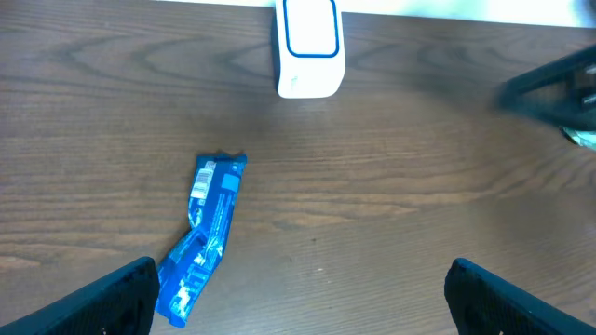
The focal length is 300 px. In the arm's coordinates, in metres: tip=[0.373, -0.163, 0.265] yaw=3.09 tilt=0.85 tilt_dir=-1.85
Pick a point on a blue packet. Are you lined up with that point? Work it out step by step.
Blue packet: pixel (187, 268)
Going straight down, the gripper lands at: (237, 281)
Gap right in the picture ≈ -0.053 m
Gap up in the picture ≈ 0.011 m
Picture right, in the arm's axes = (cos(yaw), sin(yaw)) = (cos(3.09), sin(3.09)) = (-0.999, 0.052)
Picture up, in the arm's axes = (-sin(yaw), cos(yaw)) = (-0.052, -0.999)
Move = gap right * picture right + gap up * picture up = -0.053 * (-0.999, 0.052) + 0.011 * (-0.052, -0.999) = (0.052, -0.014) m
New position = tip + move = (0.373, -0.163) + (0.052, -0.014) = (0.425, -0.177) m
Length of the move = sqrt(0.052^2 + (-0.014)^2) = 0.054 m
Lined up (within 0.02 m)? 0.054 >= 0.02, so no
